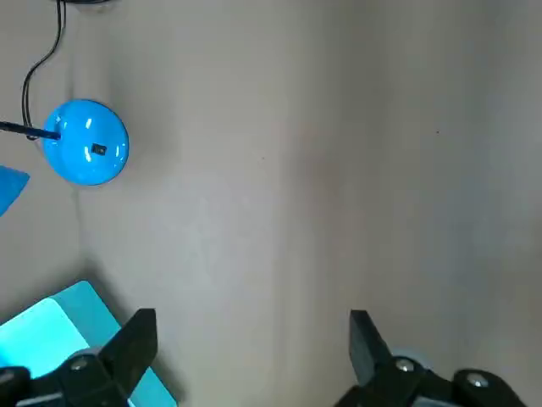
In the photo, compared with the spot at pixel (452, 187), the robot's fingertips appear lower.
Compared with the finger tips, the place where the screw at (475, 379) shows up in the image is lower.
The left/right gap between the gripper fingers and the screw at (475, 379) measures 0.065 m right.
